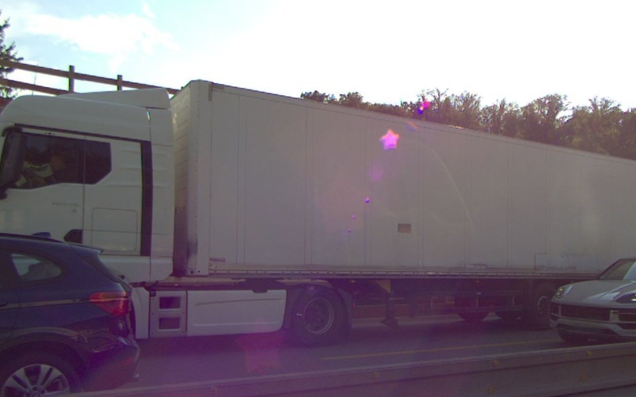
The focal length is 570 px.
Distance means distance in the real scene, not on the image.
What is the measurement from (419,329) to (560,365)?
4935mm

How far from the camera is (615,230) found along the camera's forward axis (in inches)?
548

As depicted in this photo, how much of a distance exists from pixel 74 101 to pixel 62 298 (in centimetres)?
421

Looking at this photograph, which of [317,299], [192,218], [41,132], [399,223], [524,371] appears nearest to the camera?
[524,371]

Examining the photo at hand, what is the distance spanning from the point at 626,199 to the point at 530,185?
3519 mm

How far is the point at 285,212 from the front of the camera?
9369 mm

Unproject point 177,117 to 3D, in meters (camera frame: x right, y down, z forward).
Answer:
(-2.21, -1.20, 9.24)

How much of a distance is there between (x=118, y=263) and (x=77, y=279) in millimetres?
355

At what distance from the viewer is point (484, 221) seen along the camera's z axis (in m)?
11.6

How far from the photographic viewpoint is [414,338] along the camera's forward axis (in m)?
10.2

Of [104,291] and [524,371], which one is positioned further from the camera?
[524,371]

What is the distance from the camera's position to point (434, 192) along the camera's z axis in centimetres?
1102

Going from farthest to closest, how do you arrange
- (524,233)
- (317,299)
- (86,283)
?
1. (524,233)
2. (317,299)
3. (86,283)

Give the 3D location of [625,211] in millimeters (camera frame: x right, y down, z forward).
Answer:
(7645, 319, 14167)

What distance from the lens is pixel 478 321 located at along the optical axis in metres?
12.9

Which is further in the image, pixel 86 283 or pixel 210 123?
pixel 210 123

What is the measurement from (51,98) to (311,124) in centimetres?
391

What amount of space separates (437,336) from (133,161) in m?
6.06

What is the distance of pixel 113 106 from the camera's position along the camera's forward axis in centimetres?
836

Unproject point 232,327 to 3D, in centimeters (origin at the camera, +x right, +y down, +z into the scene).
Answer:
(-132, 192, 876)

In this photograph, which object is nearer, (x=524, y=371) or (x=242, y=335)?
(x=524, y=371)

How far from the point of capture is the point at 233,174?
897cm

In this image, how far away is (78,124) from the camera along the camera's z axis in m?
8.04
